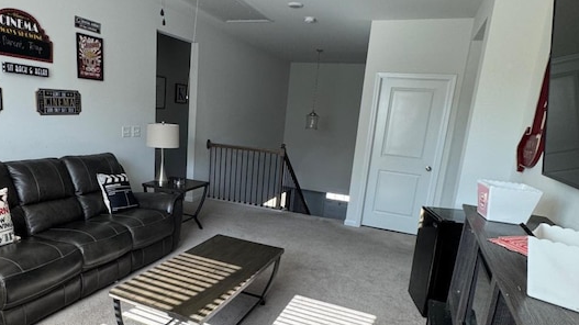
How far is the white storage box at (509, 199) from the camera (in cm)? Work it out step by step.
Endpoints: (476, 189), (541, 197)
True size ≈ 28.0 cm
Size in the image = √((541 − 476)² + (197 − 189)²) = 65 px
Focal length ≈ 380 px
Depth = focal length × true size / size in the image = 380 × 28.0 / 65 = 163.7 cm
